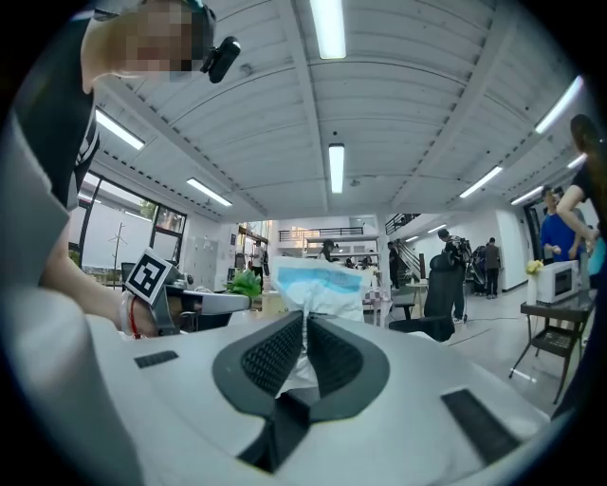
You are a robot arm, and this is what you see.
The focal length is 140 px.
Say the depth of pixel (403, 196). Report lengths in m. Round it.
3.0

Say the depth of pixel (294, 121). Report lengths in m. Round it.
1.6

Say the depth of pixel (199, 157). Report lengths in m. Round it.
2.0

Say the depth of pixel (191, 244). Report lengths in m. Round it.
3.5

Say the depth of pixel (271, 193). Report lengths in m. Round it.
3.5

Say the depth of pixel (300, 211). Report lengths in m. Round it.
4.3

